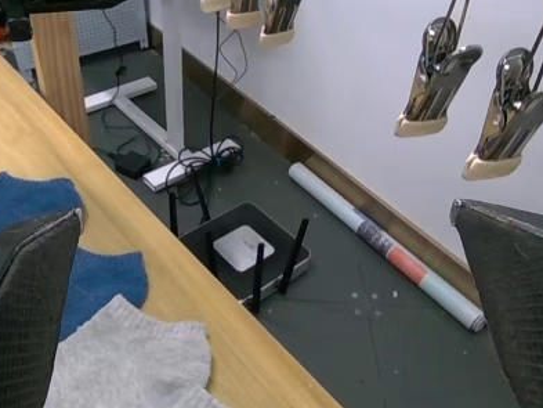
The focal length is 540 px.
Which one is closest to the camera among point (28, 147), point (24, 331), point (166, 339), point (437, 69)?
point (24, 331)

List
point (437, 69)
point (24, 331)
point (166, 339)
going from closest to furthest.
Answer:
point (24, 331) → point (437, 69) → point (166, 339)

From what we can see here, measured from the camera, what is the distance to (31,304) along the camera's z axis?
0.077 meters

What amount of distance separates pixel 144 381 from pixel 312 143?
113.2 centimetres

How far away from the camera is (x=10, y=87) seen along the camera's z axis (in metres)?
0.599

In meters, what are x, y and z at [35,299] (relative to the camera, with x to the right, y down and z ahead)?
(-0.035, 0.014, 0.079)

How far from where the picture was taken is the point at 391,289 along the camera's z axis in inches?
47.98

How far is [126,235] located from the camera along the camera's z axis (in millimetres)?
433

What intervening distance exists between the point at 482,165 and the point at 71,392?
266mm

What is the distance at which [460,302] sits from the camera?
1.157 m

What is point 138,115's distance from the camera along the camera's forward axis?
153.2 cm

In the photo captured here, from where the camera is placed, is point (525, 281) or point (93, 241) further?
point (93, 241)

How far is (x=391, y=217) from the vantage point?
4.156ft

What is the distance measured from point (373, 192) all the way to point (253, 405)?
1.021 metres

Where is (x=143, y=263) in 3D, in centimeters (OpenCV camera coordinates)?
(-9.8, 4.5, 40.6)

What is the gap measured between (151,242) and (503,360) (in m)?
0.360

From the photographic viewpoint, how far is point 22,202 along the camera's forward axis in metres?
0.434

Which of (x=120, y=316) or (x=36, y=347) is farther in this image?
(x=120, y=316)

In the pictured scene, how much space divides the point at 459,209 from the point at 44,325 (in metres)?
0.080

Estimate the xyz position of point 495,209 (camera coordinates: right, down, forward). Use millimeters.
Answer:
(41, 1, 102)

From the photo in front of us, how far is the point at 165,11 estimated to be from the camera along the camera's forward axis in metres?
1.214

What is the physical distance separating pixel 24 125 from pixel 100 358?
30.8 cm

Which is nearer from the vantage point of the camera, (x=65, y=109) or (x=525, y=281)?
(x=525, y=281)
